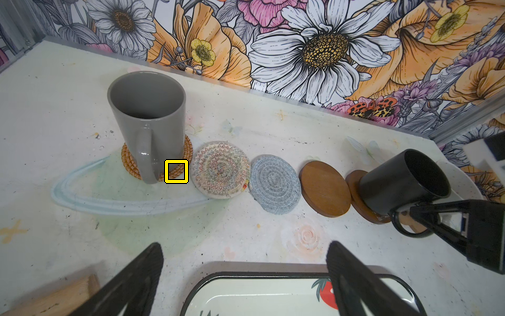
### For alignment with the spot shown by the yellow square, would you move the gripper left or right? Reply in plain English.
Left for the spot shown by the yellow square.

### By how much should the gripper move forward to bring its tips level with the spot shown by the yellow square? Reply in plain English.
Roughly 18.3 cm.

